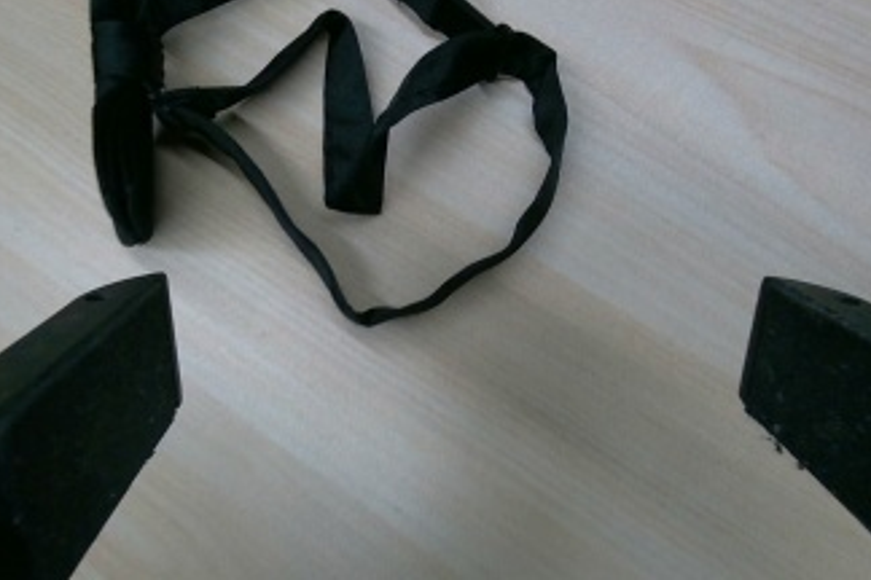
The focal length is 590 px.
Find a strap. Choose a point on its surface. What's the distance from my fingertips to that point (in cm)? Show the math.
Where the fingertips would meet: at (453, 302), depth ≈ 11.2 cm
Strap: at (485, 49), depth ≈ 15.4 cm
Forward = object depth - fingertip depth = 15.4 - 11.2 = 4.2 cm
Right of the fingertips ≈ 1.2 cm
Down from the fingertips ≈ -6.4 cm
Distance = √(forward² + right² + down²) = √(4.2² + 1.2² + (-6.4)²) = 7.7 cm
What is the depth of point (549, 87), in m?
0.16
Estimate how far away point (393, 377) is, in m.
0.16
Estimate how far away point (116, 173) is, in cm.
15.7
